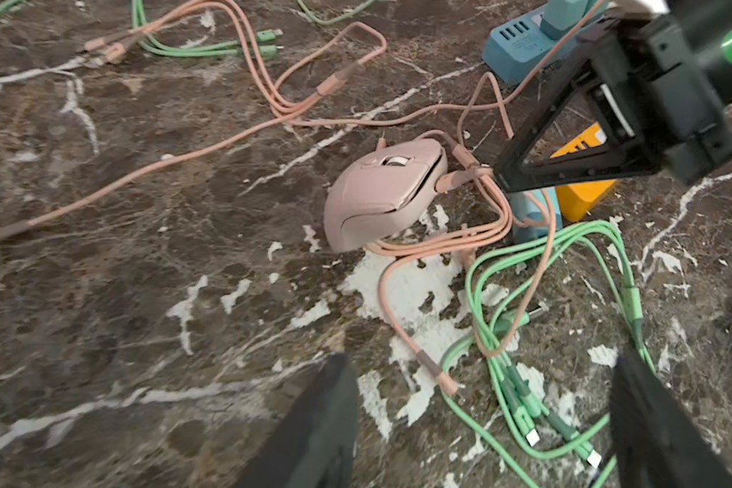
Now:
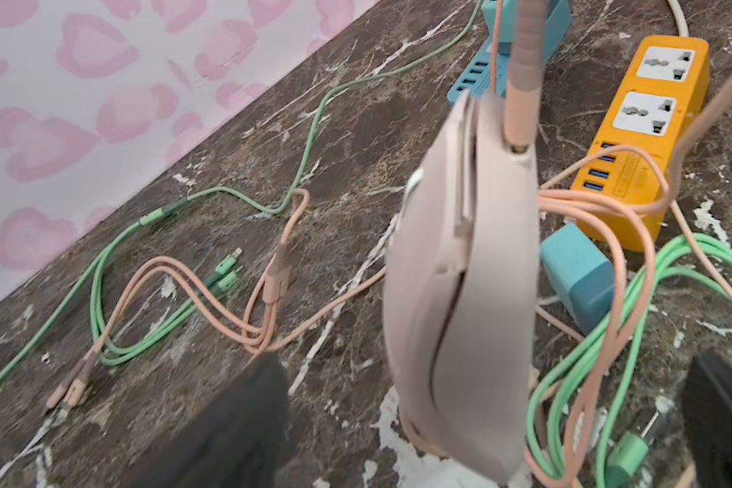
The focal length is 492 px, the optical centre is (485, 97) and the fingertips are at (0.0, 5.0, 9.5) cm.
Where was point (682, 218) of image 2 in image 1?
[601, 215]
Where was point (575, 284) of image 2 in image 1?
[526, 215]
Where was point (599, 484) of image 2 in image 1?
[491, 324]
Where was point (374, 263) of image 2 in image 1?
[387, 112]
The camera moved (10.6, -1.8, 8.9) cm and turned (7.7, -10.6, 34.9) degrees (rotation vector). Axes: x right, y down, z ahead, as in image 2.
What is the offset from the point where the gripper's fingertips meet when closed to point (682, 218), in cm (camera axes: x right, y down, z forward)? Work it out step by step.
In image 1: (601, 215)
Lens distortion: small, but non-square pixels can throw off triangulation
Depth ≈ 28.9 cm
Right of the camera ≈ 11.6 cm
Down from the camera ≈ 6.7 cm
Offset = (right, down, depth) − fingertips = (11.6, 6.7, 28.9) − (0.0, 5.0, 9.5) = (11.6, 1.7, 19.4) cm
Between the fingers? no
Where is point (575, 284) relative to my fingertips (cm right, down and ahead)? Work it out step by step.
In image 1: (526, 215)
Lens distortion: small
Corrected for the turn = (526, 215) rotated by (-7.7, 10.6, -34.9) degrees = (705, 213)
Shift in x = 705 − 575 = 130 px
Pixels from centre = 705 − 485 = 220 px
Depth = (focal length × move right − pixels from centre × move ahead) ÷ shift = (492 × 10.6 − 220 × 8.9) ÷ 130 = (5215.2 − 1958) ÷ 130 = 3257.2 ÷ 130 = 25.1 cm
Right of the camera ≈ 4.6 cm
Down from the camera ≈ 8.9 cm
Offset = (right, down, depth) − fingertips = (4.6, 8.9, 25.1) − (0.0, 5.0, 9.5) = (4.6, 3.9, 15.6) cm
Between the fingers? no
